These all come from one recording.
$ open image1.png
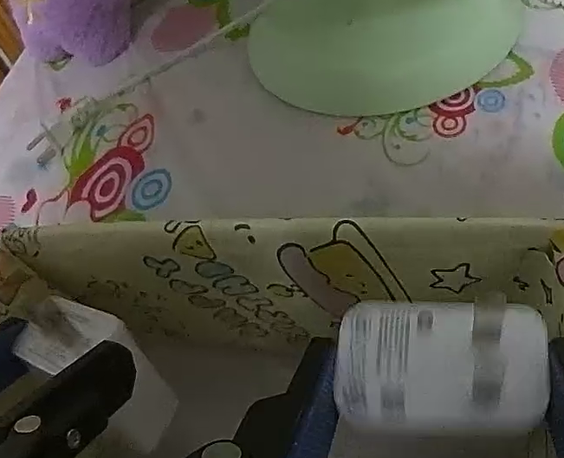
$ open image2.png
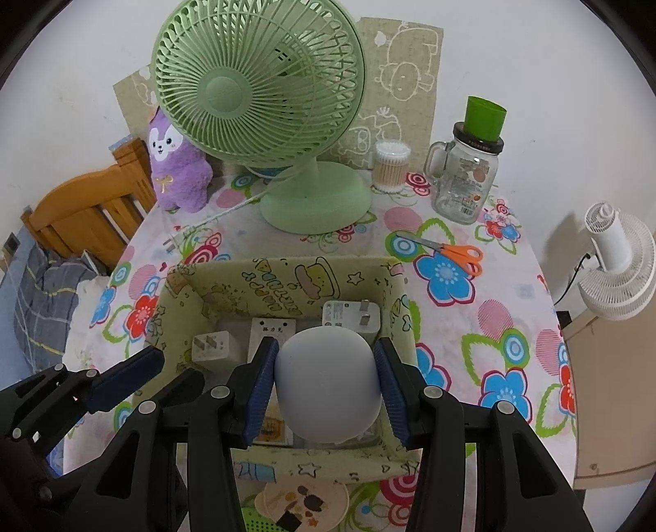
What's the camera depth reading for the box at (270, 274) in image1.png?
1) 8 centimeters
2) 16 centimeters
2)
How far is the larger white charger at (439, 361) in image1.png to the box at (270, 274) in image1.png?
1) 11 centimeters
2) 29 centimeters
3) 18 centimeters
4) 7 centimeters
4)
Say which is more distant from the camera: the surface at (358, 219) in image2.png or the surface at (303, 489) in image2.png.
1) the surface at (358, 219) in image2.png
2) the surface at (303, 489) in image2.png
1)
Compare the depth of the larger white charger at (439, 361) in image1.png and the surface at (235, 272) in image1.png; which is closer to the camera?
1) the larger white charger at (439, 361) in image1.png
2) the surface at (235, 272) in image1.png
1)
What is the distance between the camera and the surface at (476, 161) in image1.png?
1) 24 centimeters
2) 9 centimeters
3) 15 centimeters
1)
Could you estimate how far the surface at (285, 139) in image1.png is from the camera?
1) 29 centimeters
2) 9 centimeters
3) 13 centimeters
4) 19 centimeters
1)
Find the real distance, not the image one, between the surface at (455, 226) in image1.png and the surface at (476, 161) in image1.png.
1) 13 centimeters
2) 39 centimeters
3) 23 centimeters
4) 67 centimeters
1)
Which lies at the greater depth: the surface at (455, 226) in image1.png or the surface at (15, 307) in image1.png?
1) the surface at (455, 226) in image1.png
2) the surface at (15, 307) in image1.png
2)
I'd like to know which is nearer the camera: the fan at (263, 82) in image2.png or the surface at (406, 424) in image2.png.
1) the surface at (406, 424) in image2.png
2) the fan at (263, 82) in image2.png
1)
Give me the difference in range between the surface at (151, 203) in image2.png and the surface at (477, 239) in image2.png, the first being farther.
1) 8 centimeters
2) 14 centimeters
2)
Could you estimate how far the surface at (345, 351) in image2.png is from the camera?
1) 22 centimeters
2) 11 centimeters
2)
